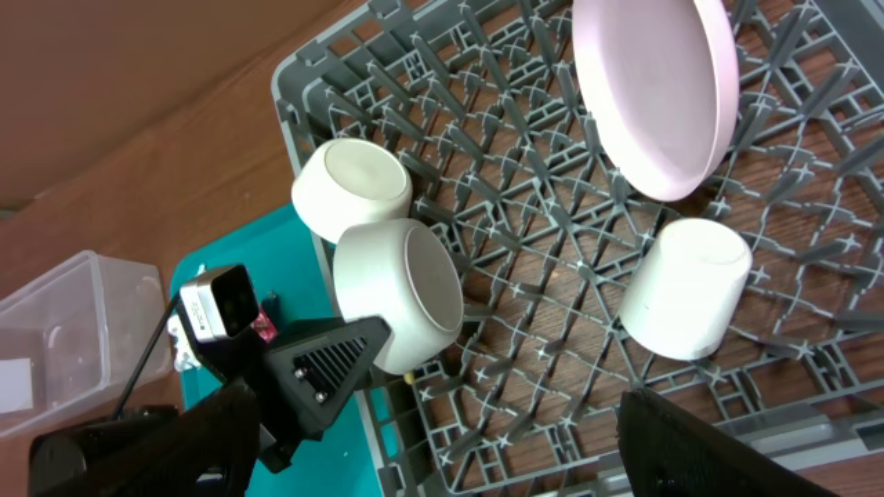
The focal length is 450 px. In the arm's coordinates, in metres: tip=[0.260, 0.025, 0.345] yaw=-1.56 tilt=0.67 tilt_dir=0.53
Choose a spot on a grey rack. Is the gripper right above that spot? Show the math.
Grey rack: pixel (489, 153)
Going straight down, the gripper lands at: (578, 335)
Offset right in the picture ≈ -0.083 m
Offset up in the picture ≈ 0.184 m
Picture right, in the arm's axes = (cos(yaw), sin(yaw)) = (cos(-1.56), sin(-1.56)) = (0.011, -1.000)
Picture up, in the arm's axes = (-sin(yaw), cos(yaw)) = (1.000, 0.011)
Move = offset right * picture right + offset up * picture up = -0.083 * (0.011, -1.000) + 0.184 * (1.000, 0.011) = (0.183, 0.085) m
Target = tip + move = (0.260, 0.025) + (0.183, 0.085) = (0.443, 0.110) m
Distance to move = sqrt(0.183^2 + 0.085^2) = 0.202 m
Lined up (within 0.02 m)? 0.202 >= 0.02, so no
